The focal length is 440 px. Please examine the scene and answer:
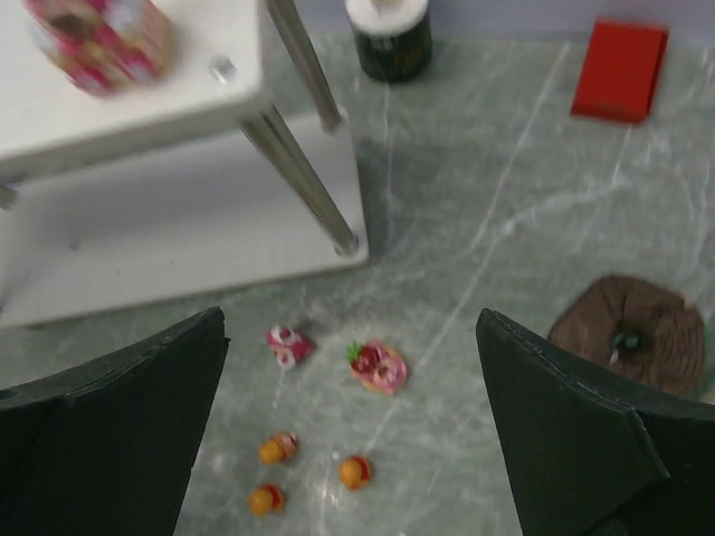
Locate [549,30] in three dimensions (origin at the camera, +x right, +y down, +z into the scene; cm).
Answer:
(24.7, -31.7, 58.6)

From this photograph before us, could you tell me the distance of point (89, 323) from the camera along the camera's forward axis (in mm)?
594

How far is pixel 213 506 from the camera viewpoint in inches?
19.62

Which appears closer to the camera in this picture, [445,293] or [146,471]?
[146,471]

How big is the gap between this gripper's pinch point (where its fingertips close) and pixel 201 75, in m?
0.156

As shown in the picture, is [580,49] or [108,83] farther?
[580,49]

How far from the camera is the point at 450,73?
0.598 meters

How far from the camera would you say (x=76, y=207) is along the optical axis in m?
0.570

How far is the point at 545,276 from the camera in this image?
50.1 centimetres

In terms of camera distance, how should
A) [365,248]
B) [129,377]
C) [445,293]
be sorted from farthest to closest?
1. [445,293]
2. [365,248]
3. [129,377]

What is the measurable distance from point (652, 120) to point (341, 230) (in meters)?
0.414

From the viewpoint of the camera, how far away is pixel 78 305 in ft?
1.739

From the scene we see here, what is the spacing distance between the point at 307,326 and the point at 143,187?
0.909ft

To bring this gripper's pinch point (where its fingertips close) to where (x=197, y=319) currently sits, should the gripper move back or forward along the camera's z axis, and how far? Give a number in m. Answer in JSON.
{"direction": "back", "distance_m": 0.021}

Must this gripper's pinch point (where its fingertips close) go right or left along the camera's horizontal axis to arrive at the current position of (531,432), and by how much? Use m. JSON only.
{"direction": "right", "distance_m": 0.043}

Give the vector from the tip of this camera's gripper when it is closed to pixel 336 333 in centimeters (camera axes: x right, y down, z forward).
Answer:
(-3.0, 6.2, 37.8)

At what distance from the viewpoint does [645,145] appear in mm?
522

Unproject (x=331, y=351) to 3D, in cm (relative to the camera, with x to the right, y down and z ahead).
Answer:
(-4.1, 10.2, 52.3)

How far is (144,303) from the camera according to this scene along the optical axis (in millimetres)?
521

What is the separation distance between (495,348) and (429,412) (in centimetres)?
38.3

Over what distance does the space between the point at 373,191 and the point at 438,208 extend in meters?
0.087

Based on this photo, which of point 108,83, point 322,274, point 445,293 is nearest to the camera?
point 108,83

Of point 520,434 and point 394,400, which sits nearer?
point 520,434

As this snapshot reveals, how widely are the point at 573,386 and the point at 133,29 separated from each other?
0.765 feet

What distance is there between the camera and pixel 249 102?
0.217 metres

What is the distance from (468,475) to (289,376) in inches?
8.91

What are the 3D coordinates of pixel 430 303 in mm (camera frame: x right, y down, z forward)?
(76, 44, 517)
